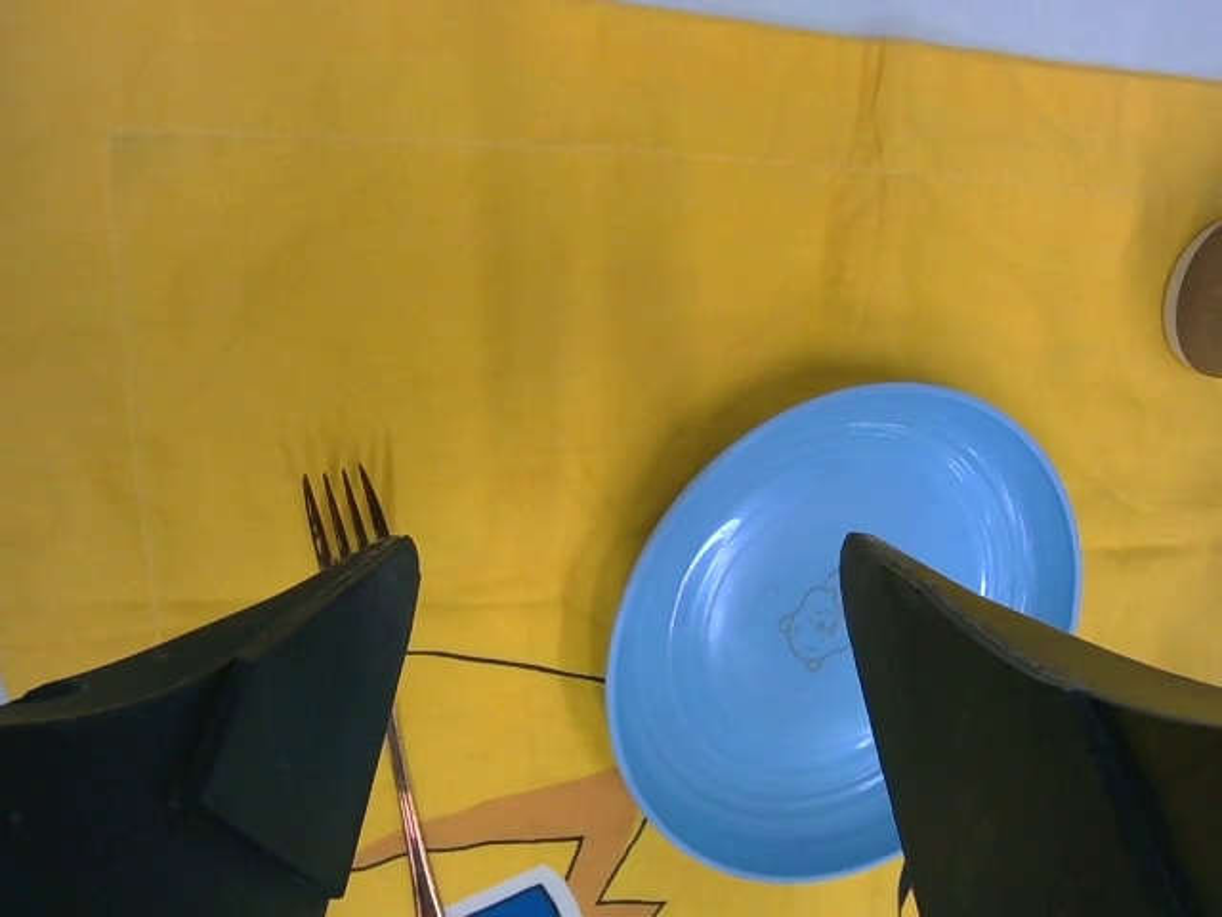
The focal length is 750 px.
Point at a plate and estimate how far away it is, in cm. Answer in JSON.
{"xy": [736, 707], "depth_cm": 29.0}
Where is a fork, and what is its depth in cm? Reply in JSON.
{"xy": [417, 854], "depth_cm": 27.1}
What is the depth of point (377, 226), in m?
0.217
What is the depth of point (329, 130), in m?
0.207
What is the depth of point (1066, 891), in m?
0.074
